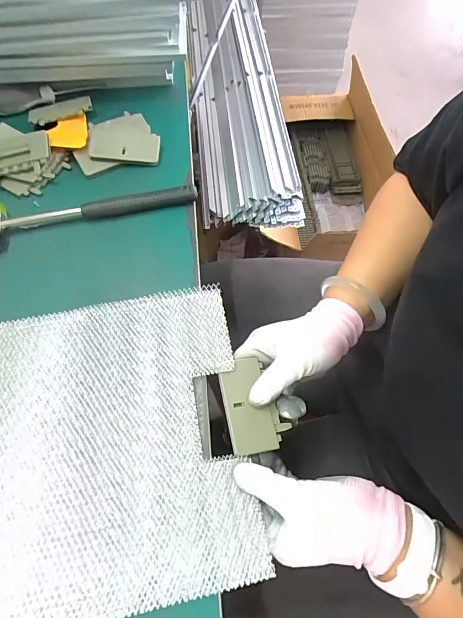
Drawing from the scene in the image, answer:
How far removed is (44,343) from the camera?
342 mm

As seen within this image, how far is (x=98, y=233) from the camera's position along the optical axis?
42.8 cm

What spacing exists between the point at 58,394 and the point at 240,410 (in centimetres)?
16.4

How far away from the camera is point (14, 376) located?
12.94 inches

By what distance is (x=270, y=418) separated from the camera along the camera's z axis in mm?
331

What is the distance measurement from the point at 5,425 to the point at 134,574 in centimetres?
16.3

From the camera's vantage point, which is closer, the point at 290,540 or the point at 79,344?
the point at 290,540

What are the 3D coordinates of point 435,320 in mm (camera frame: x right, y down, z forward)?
(146, 9, 259)

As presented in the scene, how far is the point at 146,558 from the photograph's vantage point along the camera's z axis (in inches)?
10.54

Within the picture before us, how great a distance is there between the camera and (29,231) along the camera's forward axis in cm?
40.9

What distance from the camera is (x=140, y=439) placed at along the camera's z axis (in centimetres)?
30.8

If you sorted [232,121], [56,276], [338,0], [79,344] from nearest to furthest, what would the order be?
[79,344]
[56,276]
[232,121]
[338,0]

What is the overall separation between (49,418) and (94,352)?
0.067 meters

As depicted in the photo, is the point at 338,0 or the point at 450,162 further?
the point at 338,0

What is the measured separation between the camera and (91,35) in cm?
42.5

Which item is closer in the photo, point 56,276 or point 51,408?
point 51,408

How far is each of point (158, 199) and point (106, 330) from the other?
168mm

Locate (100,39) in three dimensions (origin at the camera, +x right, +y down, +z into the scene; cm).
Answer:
(-15.7, -32.2, 43.1)

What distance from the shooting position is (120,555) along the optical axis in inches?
10.54

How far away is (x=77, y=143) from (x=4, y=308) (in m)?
0.221

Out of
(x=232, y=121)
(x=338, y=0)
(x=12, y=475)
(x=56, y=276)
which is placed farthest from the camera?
(x=338, y=0)

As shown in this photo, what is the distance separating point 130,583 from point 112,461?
0.085m

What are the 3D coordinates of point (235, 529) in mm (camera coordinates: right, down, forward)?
(3, 174, 285)
